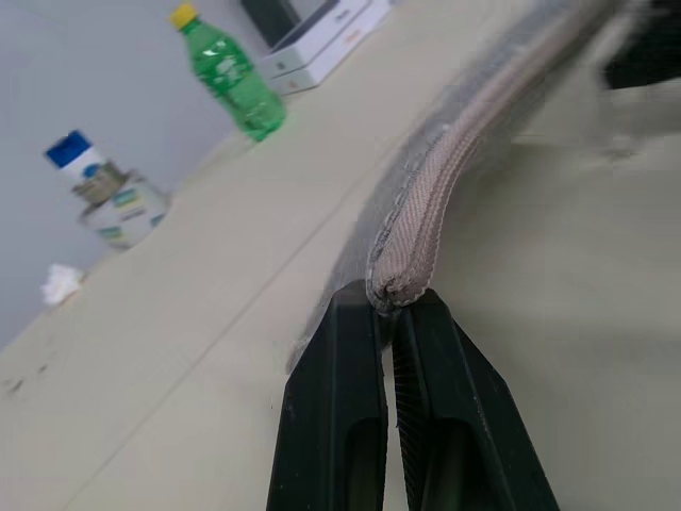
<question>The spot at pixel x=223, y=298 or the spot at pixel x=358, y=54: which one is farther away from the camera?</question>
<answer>the spot at pixel x=358, y=54</answer>
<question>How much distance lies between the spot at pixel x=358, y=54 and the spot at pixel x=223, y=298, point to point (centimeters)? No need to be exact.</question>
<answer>36 centimeters</answer>
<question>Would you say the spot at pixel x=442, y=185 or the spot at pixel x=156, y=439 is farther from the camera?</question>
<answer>the spot at pixel x=156, y=439</answer>
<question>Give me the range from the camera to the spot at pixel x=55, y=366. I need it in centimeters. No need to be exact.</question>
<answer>38 centimeters</answer>
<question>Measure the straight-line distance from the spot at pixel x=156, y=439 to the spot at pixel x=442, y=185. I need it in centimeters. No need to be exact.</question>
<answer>22 centimeters</answer>
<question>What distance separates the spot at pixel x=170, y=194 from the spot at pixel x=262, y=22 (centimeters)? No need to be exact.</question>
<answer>48 centimeters</answer>
